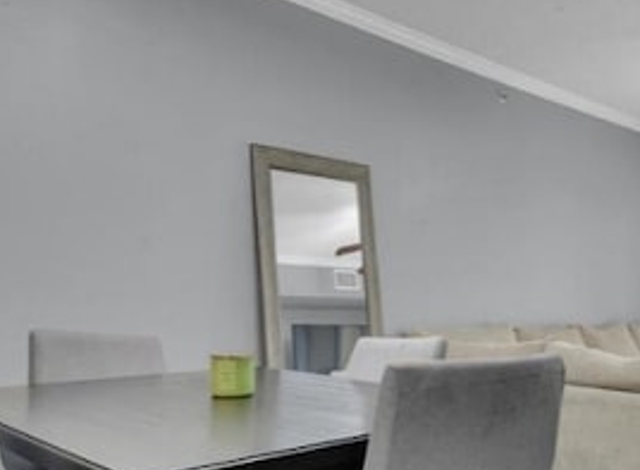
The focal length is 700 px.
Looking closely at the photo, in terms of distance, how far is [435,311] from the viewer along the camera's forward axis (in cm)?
372

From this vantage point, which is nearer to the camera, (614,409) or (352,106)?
(614,409)

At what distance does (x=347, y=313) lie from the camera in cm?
331

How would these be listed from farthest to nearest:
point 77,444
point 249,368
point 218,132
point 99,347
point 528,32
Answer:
point 528,32, point 218,132, point 99,347, point 249,368, point 77,444

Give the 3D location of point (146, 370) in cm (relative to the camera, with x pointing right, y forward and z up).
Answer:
(-50, 225, -42)

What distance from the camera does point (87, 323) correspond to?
2636 millimetres

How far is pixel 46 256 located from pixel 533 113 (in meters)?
3.05

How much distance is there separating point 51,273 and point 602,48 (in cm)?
296

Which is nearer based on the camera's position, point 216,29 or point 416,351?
point 416,351

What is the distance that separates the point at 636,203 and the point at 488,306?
2.03m

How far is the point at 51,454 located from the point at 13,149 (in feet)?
5.42

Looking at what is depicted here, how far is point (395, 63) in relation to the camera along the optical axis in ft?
12.1

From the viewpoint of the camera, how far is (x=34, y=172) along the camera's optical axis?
8.47 ft

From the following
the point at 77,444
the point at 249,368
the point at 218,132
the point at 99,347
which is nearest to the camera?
the point at 77,444

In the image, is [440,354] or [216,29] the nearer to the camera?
[440,354]

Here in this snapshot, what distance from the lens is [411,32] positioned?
368 centimetres

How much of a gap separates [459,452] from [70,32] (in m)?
2.27

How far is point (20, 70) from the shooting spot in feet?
8.51

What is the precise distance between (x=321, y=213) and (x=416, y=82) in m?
1.00

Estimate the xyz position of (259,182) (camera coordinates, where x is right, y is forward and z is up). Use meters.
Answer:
(-0.23, 3.08, 0.21)

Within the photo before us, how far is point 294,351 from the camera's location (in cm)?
313

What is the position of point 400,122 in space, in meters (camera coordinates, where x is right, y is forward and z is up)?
(0.44, 3.67, 0.57)

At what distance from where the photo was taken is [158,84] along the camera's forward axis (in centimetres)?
288
